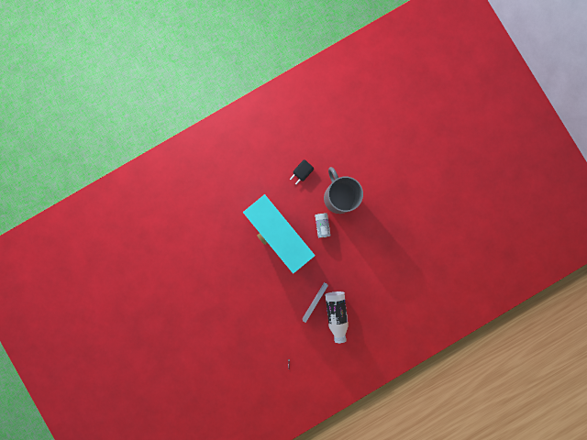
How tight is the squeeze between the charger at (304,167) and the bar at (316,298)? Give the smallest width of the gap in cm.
26.8 cm.
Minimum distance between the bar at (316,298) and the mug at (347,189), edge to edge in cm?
18.5 cm.
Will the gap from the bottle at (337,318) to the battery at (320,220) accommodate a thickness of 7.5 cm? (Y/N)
Y.
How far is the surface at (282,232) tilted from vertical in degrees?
90°.
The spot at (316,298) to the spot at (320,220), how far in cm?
20.1 cm.
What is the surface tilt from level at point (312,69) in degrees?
0°.
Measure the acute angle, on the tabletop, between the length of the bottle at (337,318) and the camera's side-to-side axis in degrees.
83°.
